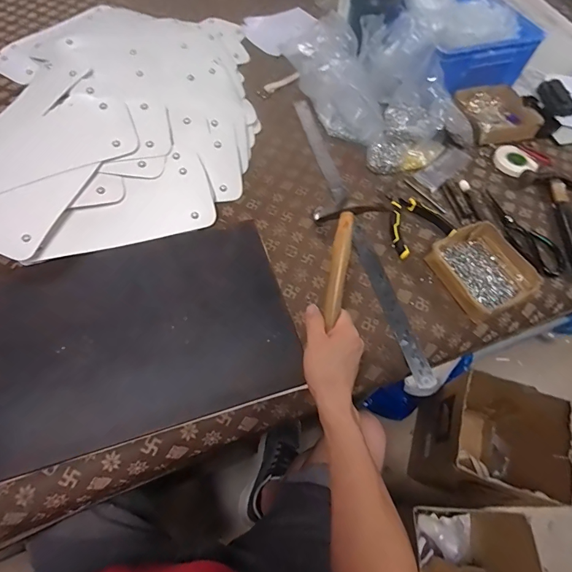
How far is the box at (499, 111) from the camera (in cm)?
79.7
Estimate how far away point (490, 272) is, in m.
0.586
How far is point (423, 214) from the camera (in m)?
0.637
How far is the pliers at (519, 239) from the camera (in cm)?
66.6
